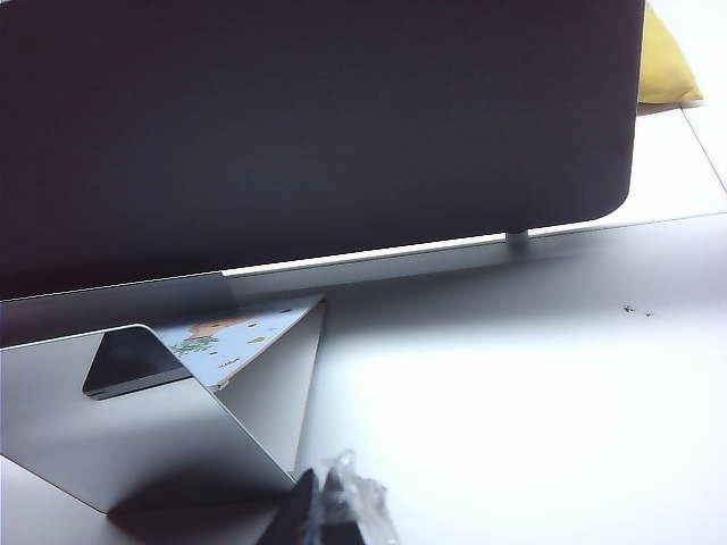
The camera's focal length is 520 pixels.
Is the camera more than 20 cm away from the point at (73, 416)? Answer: Yes
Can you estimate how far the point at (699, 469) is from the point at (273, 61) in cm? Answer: 43.4 cm
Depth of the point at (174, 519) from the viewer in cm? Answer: 45.6 cm
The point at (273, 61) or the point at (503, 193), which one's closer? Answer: The point at (273, 61)
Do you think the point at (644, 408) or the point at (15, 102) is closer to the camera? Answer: The point at (644, 408)
